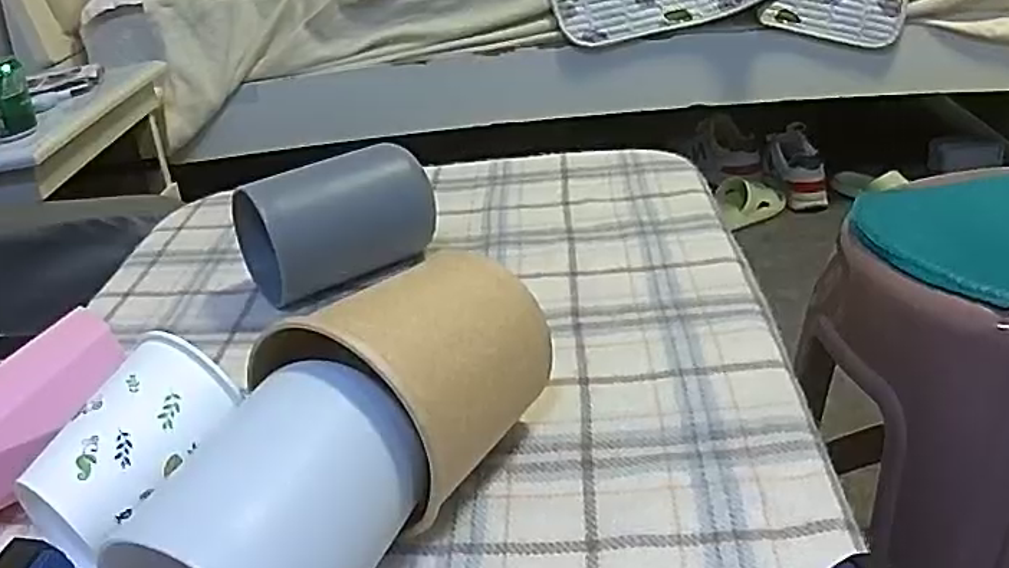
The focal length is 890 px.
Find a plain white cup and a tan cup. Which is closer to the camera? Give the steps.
Plain white cup: at (255, 551), depth ≈ 23.0 cm
Tan cup: at (454, 337), depth ≈ 30.6 cm
Compare the depths: 23.0 < 30.6
Closer to the camera: plain white cup
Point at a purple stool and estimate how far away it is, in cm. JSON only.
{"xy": [991, 396], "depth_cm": 47.2}
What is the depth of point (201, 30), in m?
1.544
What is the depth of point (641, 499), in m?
0.315
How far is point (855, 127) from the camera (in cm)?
180.9
